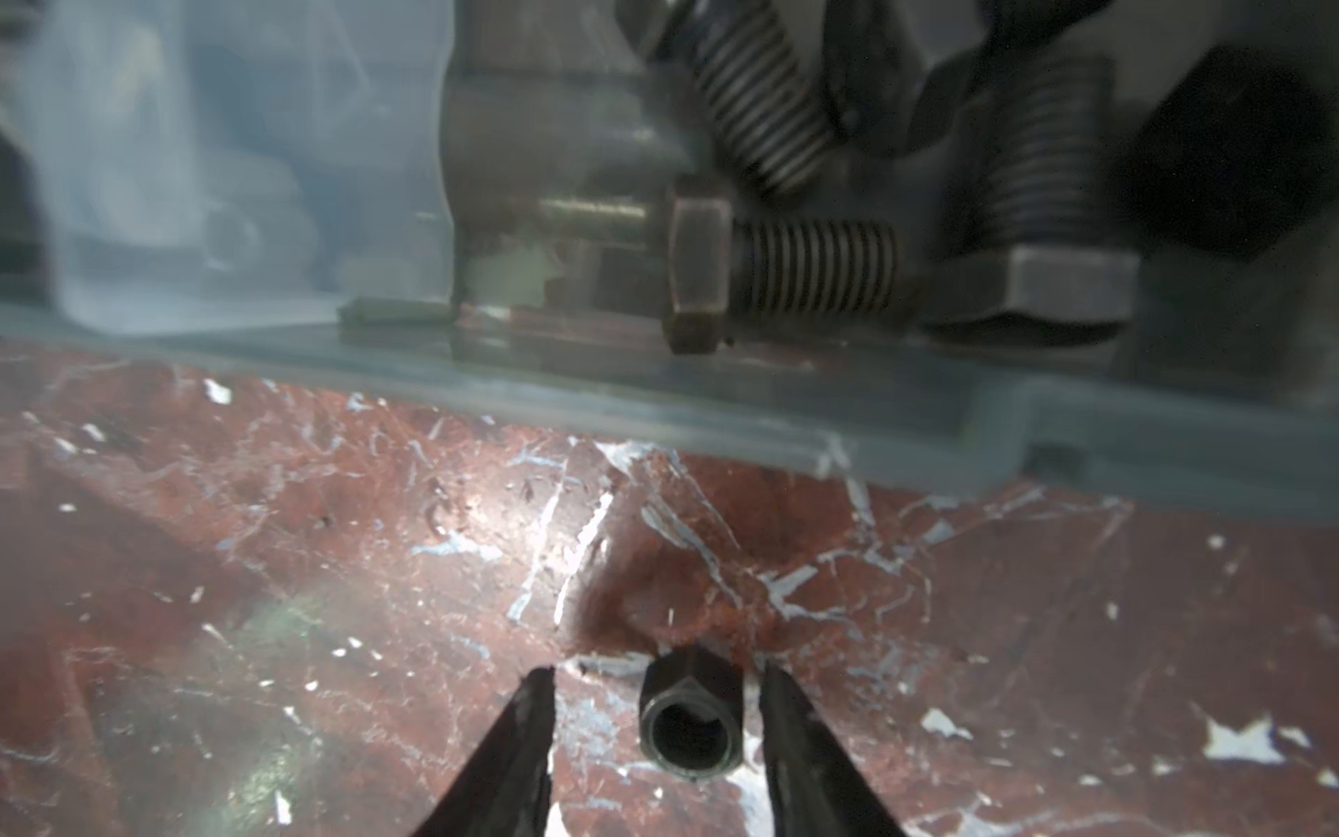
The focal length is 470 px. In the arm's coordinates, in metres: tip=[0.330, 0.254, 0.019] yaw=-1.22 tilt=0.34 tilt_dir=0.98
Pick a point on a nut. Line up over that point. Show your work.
Nut: pixel (690, 707)
Where the gripper would land: (646, 691)
Offset right in the image: about 0.009 m
Offset up in the image: about -0.004 m
Image right, in the arm's axes = (cos(yaw), sin(yaw)) = (cos(-1.22), sin(-1.22)) = (0.344, -0.939)
Image up, in the arm's axes = (-sin(yaw), cos(yaw)) = (0.939, 0.344)
Move = offset right * image right + offset up * image up = 0.009 * (0.344, -0.939) + (-0.004) * (0.939, 0.344) = (-0.001, -0.010) m
New position = tip + move = (0.330, 0.254) + (-0.001, -0.010) = (0.329, 0.244) m
Distance to move = sqrt((-0.001)^2 + (-0.010)^2) = 0.010 m
Lined up already (within 0.02 m)? 0.010 < 0.02, so yes
